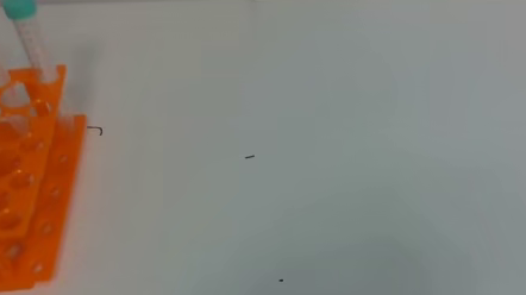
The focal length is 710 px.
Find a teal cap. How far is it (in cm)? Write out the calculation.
Pixel: (20, 6)
Endpoints: (3, 9), (34, 1)
Size in pixels = √((34 − 3)² + (9 − 1)²) = 32 px
Actual size ≈ 2.1 cm
Distance from the camera = focal length × actual size / size in pixels = 710 × 2.1 / 32 = 46.6 cm
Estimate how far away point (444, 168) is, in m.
0.53
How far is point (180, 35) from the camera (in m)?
0.67
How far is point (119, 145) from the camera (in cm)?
56.9
